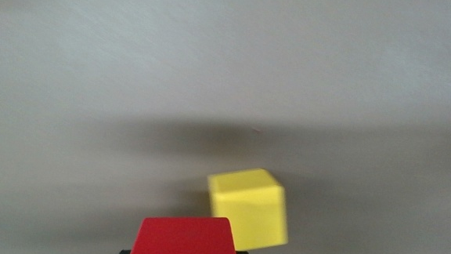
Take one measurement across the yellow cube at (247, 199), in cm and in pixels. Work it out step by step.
Physical size ≈ 6.8 cm
Opposite edges: (244, 170), (253, 248)
Size in the image = sqrt((253 - 244)^2 + (248 - 170)^2) = 79 px
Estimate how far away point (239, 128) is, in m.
0.26
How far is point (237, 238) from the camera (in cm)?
22.9
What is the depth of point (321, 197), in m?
0.28
